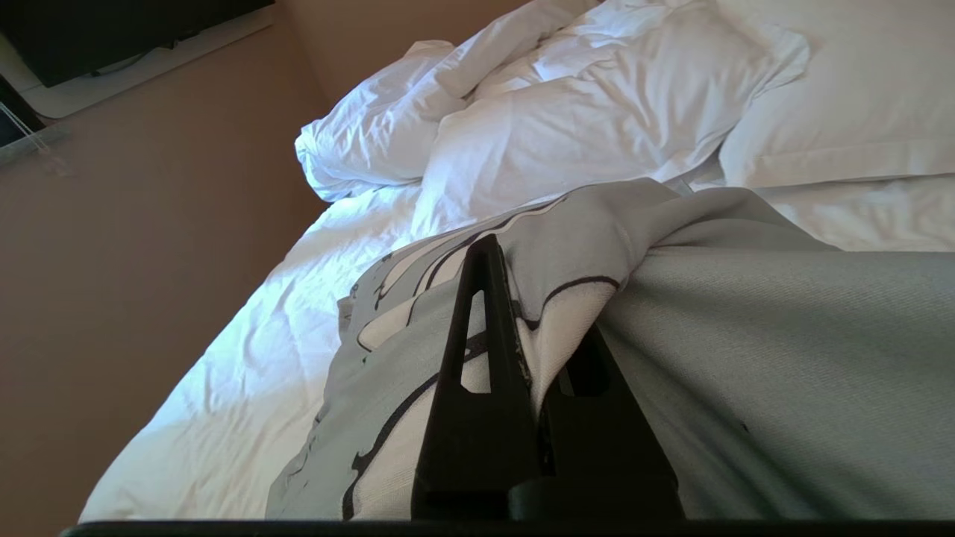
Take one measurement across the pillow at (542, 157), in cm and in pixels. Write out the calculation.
True span ~ 71.5 cm
Opposite edges: (418, 233), (747, 35)
Span in the image = sqrt((747 - 418)**2 + (233 - 35)**2) = 384 px
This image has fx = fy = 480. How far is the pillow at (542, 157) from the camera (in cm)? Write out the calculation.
Distance = focal length * true span / span in the image = 480 * 71.5 / 384 = 89.4 cm
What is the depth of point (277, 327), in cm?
98.8
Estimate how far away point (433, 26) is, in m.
2.379
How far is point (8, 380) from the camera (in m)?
1.339
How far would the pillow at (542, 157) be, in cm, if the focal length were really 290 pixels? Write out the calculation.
Distance = focal length * true span / span in the image = 290 * 71.5 / 384 = 54.0 cm
